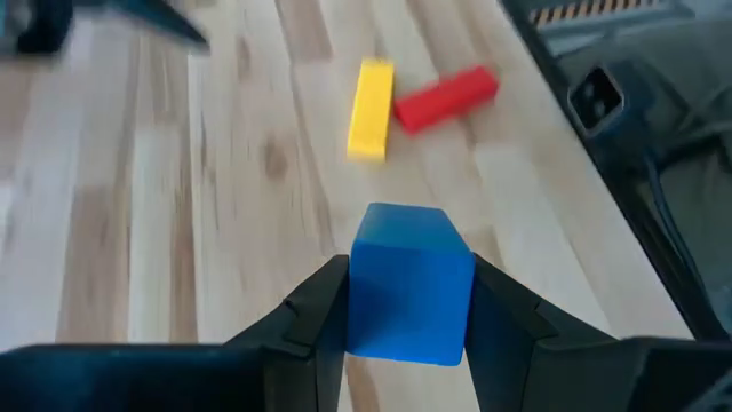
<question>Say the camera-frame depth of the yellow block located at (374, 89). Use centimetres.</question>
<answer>31.0 centimetres.</answer>
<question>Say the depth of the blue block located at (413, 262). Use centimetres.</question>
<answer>8.8 centimetres.</answer>
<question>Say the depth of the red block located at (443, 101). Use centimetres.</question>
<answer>30.7 centimetres.</answer>
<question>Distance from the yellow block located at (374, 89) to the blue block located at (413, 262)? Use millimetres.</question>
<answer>249 millimetres.</answer>
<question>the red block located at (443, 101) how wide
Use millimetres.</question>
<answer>33 millimetres.</answer>
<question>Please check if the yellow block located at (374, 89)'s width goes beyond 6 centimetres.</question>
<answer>No.</answer>
